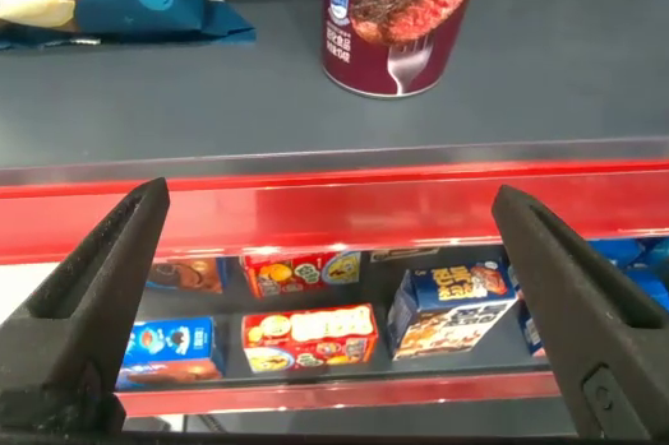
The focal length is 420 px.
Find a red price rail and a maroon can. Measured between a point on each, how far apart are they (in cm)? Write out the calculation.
Red price rail: at (413, 207), depth ≈ 19.8 cm
Maroon can: at (390, 23), depth ≈ 18.1 cm
Offset across the image ≈ 8.1 cm
Depth offset = 19.8 − 18.1 = 1.7 cm
Straight-line distance = √(offset across the image² + depth offset²) = √(8.1² + 1.7²) = 8.3 cm
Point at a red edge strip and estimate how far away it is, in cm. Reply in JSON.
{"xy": [531, 385], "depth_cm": 50.5}
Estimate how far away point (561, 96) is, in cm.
21.1
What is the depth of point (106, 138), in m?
0.200
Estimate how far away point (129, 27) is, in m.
0.222
